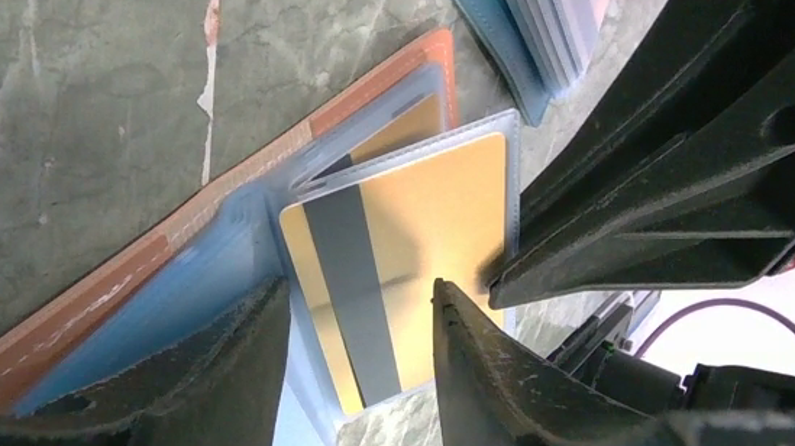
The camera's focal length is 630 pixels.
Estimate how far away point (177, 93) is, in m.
0.116
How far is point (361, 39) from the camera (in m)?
0.154
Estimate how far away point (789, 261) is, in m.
0.172
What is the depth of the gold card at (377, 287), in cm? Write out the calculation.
True span ≈ 5.3 cm
Edge pixels: (309, 311), (502, 244)
Apparent span = √((502 − 309)² + (311 − 244)²) = 204 px
Depth = focal length × true span / apparent span = 630 × 5.3 / 204 = 16.4 cm
